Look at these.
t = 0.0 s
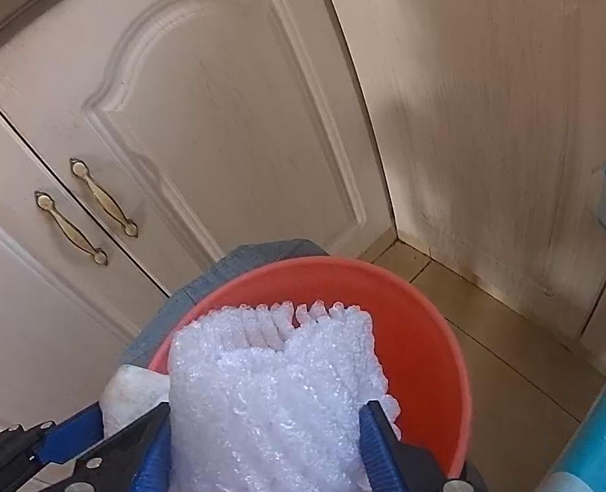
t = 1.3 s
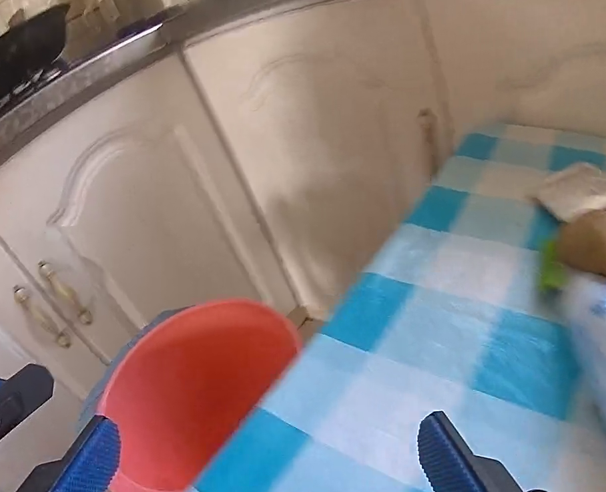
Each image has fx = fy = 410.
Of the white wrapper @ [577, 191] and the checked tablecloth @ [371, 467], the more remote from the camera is the white wrapper.
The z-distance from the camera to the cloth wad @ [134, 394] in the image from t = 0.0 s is 171 millimeters.
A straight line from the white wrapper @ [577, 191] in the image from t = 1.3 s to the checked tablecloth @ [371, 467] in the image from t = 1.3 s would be 240 millimeters long.
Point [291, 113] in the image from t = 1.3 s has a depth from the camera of 598 millimeters.
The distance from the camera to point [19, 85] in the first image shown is 318 millimeters.
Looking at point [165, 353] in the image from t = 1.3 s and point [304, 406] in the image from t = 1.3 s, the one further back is point [165, 353] in the image from t = 1.3 s.
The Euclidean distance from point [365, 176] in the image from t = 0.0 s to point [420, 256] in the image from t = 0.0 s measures 239 millimeters.
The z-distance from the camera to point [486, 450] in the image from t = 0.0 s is 570 millimeters.
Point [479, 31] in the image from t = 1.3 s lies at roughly 357 millimeters from the camera.
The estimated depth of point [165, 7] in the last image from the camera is 842 millimeters.
